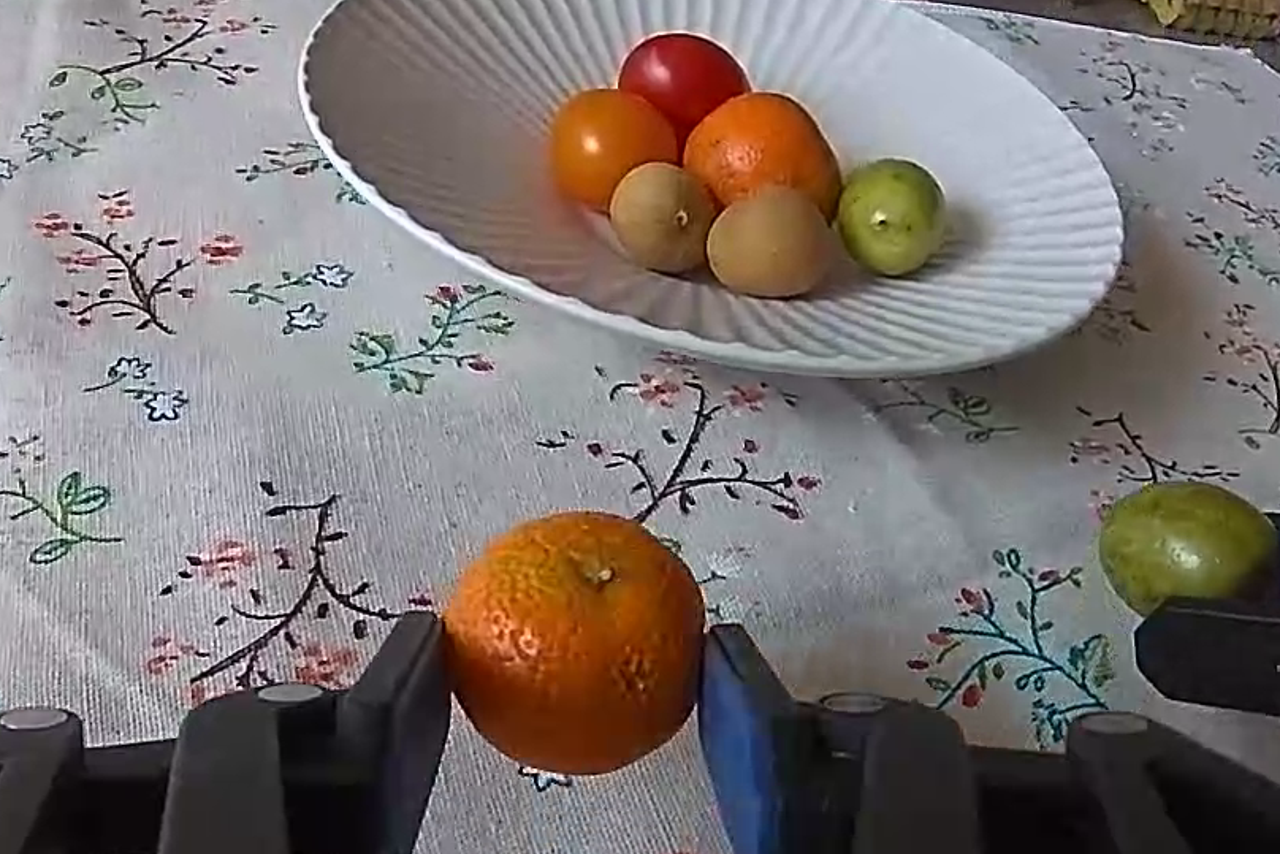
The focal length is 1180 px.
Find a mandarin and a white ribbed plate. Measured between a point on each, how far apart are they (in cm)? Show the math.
Mandarin: at (575, 623), depth ~ 13.7 cm
White ribbed plate: at (434, 80), depth ~ 29.8 cm
Offset in the image plane ~ 11.1 cm
Depth offset = 29.8 - 13.7 = 16.1 cm
Straight-line distance = sqrt(offset in the image plane**2 + depth offset**2) = sqrt(11.1**2 + 16.1**2) = 19.6 cm
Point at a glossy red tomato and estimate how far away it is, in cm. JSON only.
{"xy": [681, 73], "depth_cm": 29.7}
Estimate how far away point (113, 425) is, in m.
0.222
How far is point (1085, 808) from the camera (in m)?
0.085
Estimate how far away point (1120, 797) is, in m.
0.081
